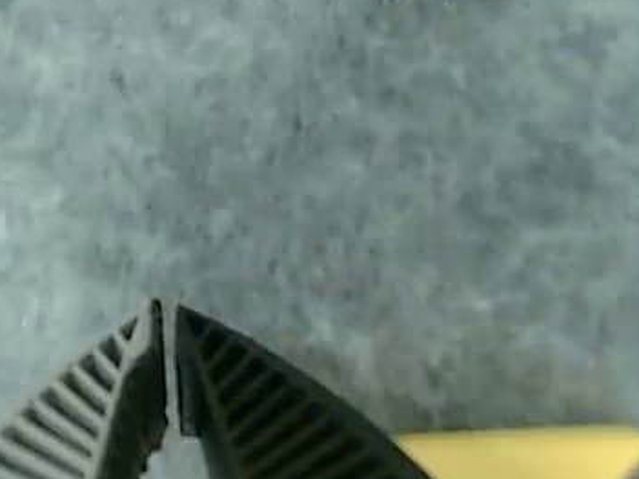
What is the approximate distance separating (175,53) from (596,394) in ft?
0.336

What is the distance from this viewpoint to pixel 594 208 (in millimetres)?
159

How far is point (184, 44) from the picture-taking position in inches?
5.99

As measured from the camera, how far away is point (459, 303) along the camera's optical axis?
0.521 feet

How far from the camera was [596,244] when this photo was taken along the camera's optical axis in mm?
160

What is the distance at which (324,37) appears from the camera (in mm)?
153

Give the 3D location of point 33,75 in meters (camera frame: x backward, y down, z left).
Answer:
(-0.150, -0.031, 0.054)

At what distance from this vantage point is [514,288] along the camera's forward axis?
15.9 centimetres

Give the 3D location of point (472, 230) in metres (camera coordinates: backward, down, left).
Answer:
(-0.158, -0.002, -0.029)

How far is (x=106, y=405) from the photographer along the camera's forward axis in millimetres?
102

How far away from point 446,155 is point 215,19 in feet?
0.165

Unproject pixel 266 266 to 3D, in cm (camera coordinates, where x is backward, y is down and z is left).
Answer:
(-15.5, 0.5, 1.0)

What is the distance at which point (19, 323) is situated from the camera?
15.1 cm

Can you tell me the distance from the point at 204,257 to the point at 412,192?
41 millimetres

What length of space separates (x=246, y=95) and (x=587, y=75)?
0.063m

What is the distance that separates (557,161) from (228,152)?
0.202ft

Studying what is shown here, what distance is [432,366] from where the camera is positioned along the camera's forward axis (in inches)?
6.25

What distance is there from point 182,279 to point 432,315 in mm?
48
